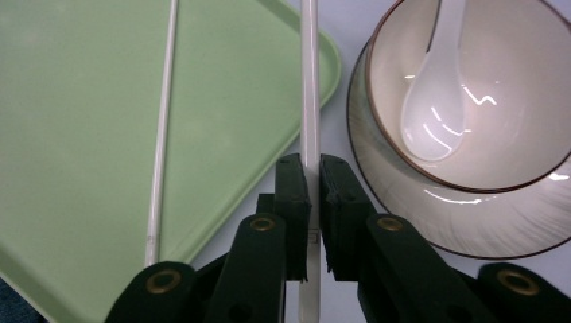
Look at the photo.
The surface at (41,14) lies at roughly 22.3 centimetres from the camera.
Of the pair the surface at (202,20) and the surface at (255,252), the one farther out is the surface at (202,20).
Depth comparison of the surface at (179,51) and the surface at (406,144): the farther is the surface at (179,51).
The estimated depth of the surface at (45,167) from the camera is 20.8 centimetres.
